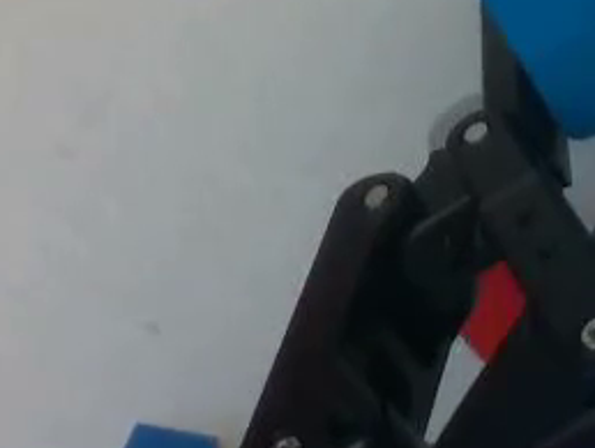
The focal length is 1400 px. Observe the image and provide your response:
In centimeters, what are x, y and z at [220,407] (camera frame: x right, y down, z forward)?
(-2.6, 6.2, 48.9)

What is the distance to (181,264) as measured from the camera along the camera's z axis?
1.496ft

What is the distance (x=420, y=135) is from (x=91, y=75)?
9.8cm

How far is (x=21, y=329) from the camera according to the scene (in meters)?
0.48

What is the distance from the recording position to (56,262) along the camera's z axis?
465 millimetres

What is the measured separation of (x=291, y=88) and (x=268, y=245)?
0.192 ft

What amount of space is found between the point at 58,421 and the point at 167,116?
0.450ft

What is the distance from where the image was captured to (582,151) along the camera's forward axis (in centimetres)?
40.1

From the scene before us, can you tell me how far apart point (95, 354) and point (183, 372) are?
0.03m

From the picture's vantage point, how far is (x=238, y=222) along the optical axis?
1.450 ft

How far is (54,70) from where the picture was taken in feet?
1.39

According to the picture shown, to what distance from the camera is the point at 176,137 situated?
0.43 meters

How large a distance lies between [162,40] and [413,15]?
2.89 inches

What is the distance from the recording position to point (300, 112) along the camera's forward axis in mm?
414

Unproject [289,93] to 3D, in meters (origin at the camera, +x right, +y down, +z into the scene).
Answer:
(-0.002, -0.038, 0.411)

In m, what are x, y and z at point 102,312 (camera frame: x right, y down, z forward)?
(-0.063, 0.029, 0.474)

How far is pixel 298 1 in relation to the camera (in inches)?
15.45
